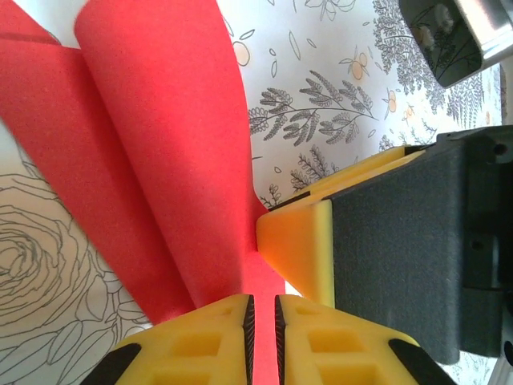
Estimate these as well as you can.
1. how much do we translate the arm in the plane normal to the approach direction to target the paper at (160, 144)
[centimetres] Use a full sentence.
The end effector points straight at the paper at (160, 144) after shifting 3.0 cm to the left and 4.5 cm up.
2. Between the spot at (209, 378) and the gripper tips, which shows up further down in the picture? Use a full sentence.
The spot at (209, 378) is further down in the picture.
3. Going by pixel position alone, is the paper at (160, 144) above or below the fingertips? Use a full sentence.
The paper at (160, 144) appears above the fingertips in the picture.
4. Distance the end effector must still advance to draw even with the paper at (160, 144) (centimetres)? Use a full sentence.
The axial distance from the jaws to the paper at (160, 144) is 1.8 cm.
